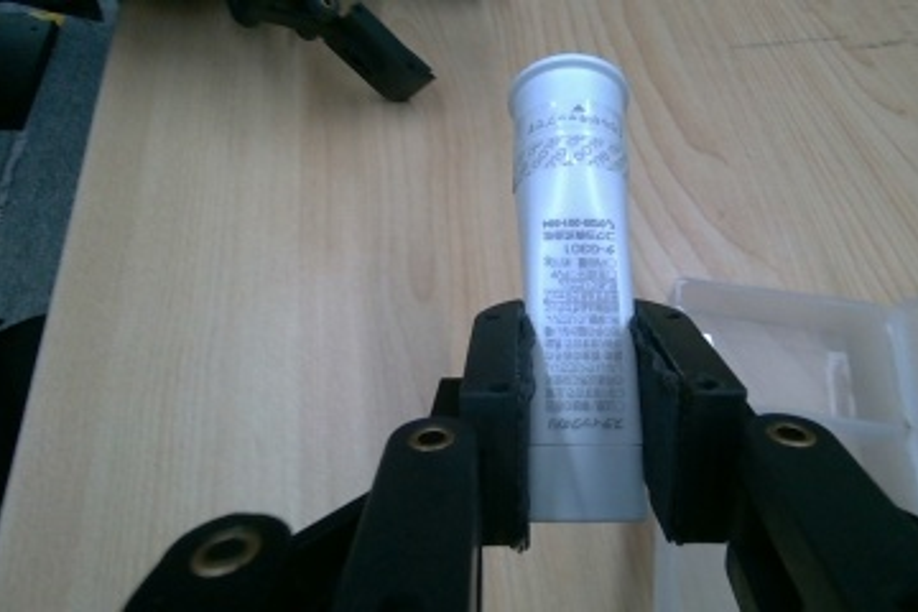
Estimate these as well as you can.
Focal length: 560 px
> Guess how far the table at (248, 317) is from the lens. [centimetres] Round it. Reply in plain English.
The distance between the camera and the table comes out to 19 centimeters.
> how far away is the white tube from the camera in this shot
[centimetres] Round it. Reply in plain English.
Seen from the camera, the white tube lies at a depth of 10 centimeters.
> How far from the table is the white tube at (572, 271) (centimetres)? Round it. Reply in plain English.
From the white tube to the table it is 14 centimeters.
